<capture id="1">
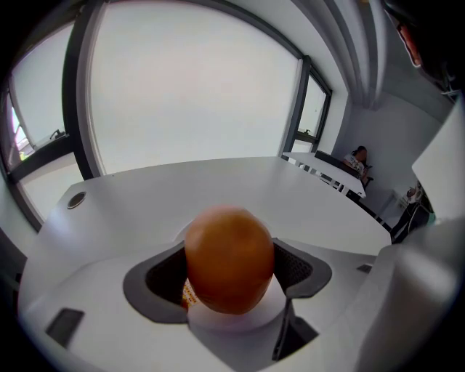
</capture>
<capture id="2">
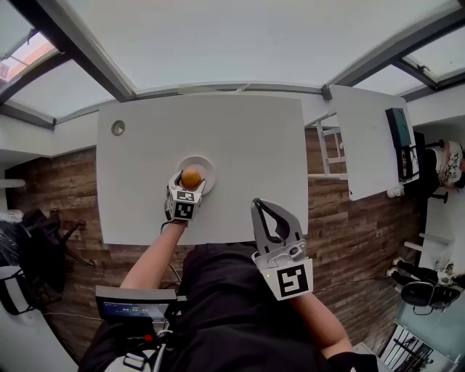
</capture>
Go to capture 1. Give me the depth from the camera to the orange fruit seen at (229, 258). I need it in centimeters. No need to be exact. 5
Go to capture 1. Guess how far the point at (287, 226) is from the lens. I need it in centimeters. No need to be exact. 20
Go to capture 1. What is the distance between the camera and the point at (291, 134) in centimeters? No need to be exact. 104
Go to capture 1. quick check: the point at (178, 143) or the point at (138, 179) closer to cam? point at (138, 179)
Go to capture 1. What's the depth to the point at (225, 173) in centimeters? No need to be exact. 33
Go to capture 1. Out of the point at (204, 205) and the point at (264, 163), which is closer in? point at (204, 205)
